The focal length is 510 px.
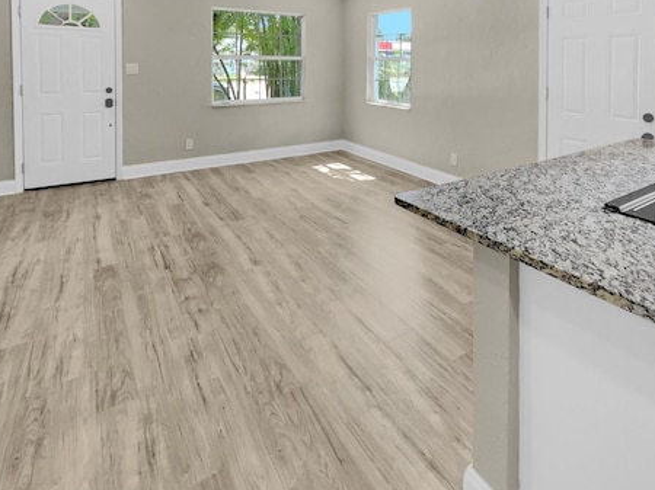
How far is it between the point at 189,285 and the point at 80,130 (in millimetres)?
3334

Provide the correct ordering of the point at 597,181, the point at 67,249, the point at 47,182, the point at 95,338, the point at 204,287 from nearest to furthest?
the point at 597,181 < the point at 95,338 < the point at 204,287 < the point at 67,249 < the point at 47,182

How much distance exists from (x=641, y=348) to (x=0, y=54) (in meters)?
5.87

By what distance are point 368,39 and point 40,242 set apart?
16.2 feet

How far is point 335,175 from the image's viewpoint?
6228 mm

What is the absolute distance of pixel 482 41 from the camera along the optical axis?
5.04 meters

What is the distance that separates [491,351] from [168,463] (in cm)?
113

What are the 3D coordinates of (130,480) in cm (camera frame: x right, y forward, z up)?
(-64, 164, -76)

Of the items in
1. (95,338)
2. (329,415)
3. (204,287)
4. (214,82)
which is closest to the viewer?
(329,415)

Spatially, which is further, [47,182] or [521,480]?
[47,182]

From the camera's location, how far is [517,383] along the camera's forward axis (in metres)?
1.37

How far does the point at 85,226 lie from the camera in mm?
4264

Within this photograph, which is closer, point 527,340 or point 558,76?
point 527,340

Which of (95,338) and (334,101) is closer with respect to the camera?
(95,338)

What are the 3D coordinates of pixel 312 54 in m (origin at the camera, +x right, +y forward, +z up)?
(-0.22, 7.14, 2.71)

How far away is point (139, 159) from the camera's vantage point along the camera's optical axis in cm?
594

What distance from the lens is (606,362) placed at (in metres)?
1.14

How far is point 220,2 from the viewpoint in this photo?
615cm

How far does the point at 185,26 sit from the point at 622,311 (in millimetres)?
6064

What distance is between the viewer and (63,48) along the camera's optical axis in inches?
205

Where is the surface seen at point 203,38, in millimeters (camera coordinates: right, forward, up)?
(-1537, 6125, 2547)

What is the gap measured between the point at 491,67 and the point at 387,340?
354 centimetres

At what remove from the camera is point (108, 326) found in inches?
104
